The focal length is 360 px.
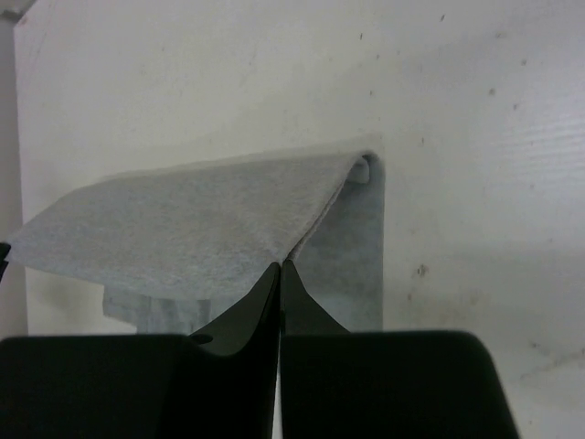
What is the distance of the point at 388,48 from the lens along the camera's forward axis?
22.9 centimetres

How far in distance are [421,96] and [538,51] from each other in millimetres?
60

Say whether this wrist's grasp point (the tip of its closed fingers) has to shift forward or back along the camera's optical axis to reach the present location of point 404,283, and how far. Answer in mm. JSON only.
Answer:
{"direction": "forward", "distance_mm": 77}

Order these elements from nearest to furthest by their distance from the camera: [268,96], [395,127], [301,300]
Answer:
[301,300] → [395,127] → [268,96]

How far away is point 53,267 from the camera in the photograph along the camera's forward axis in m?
0.33

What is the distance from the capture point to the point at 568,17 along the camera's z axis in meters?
0.17

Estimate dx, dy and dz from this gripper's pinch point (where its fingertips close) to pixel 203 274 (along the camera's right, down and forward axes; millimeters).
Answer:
(-51, 13, 72)

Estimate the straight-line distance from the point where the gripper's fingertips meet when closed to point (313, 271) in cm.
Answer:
12.2

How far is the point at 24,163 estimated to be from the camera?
64.6cm

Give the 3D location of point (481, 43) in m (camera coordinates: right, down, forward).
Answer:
(0.104, -0.099, 0.197)

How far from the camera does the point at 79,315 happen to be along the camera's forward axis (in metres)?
0.52

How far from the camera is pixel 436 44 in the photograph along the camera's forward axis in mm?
211

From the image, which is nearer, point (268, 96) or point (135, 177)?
point (268, 96)

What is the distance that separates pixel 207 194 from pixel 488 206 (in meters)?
0.21

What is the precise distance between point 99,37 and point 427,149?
18.03 inches

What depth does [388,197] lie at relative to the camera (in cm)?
23.1

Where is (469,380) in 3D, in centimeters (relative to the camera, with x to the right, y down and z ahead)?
(1.5, 1.4, 3.1)

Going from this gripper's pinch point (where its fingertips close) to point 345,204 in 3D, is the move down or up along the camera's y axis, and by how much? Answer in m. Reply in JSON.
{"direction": "up", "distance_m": 0.032}

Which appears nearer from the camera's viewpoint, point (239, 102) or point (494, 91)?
point (494, 91)

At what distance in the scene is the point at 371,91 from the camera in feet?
0.78

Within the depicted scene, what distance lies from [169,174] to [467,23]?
289 millimetres

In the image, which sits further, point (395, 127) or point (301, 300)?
point (395, 127)

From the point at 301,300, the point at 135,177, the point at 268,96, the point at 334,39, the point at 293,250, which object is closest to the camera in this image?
the point at 301,300

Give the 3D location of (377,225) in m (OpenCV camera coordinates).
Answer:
(0.055, 0.002, 0.237)

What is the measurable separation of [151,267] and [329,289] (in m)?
0.13

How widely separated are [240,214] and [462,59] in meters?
0.17

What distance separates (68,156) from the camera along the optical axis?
1.738 feet
